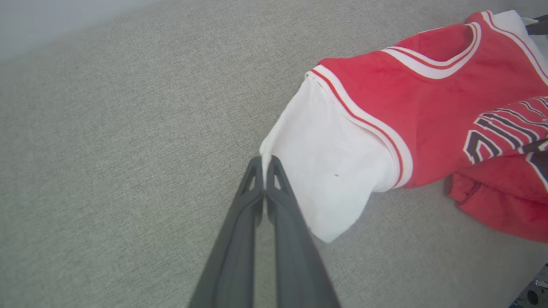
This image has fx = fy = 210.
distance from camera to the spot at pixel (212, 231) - 0.162 metres.
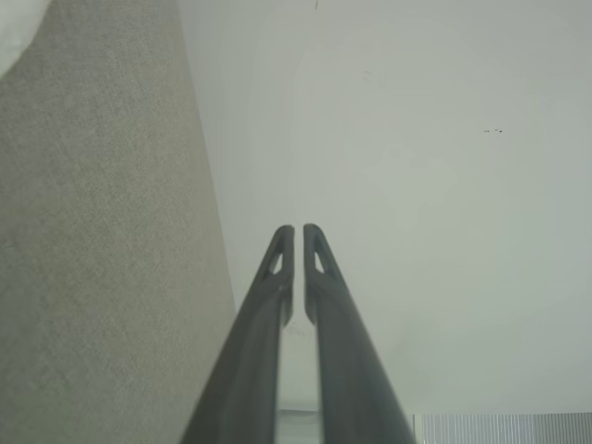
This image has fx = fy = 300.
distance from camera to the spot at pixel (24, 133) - 0.137 metres.
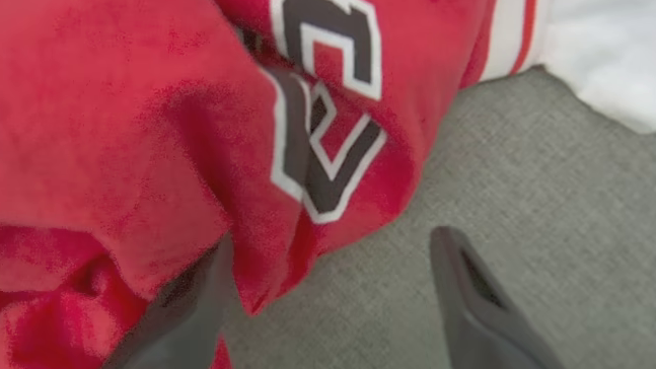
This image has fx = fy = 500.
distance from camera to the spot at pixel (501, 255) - 0.147 metres.
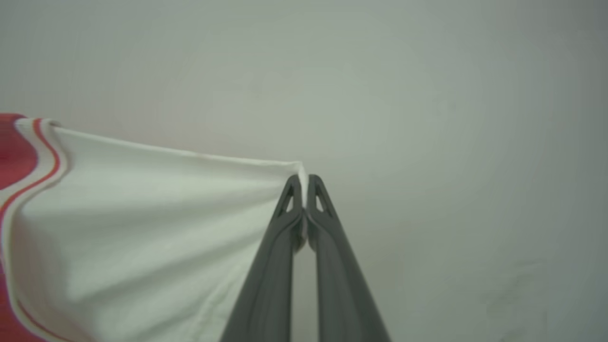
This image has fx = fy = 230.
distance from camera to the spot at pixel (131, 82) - 0.250 metres.
